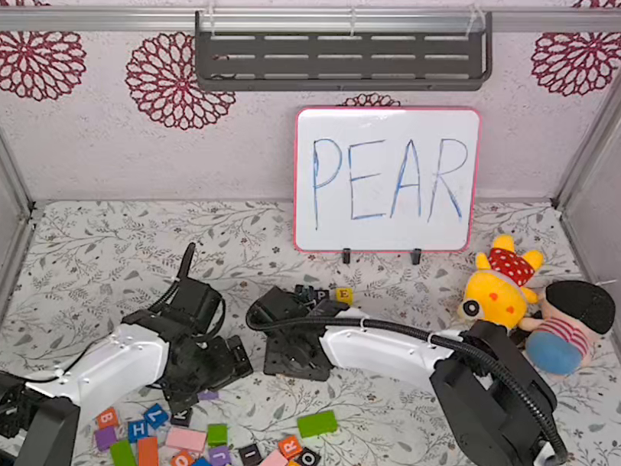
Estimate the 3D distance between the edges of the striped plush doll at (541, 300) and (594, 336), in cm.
9.9
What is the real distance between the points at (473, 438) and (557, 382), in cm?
50.0
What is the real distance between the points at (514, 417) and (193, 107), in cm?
80.9
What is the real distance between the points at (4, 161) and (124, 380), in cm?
76.5
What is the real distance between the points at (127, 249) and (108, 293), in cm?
11.3
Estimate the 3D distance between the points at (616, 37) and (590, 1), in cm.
10.1
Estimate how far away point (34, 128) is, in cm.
112.3
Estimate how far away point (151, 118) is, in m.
1.121
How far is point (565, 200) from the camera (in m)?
1.258
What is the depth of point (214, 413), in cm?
93.4
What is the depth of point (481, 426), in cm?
53.3
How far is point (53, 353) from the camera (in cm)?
100.6
